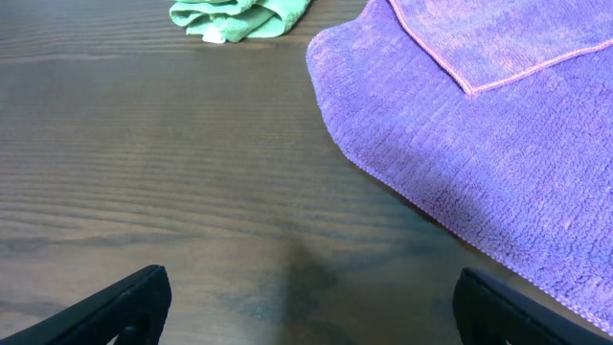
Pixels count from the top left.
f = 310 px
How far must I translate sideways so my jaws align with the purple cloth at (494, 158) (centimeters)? right by 12.0 cm
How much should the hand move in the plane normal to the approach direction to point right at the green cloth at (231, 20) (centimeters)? left by 7.1 cm, up by 7.3 cm
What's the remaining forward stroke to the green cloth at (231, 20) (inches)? 9.6 in
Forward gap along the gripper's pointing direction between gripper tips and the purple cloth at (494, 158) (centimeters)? 11.2 cm
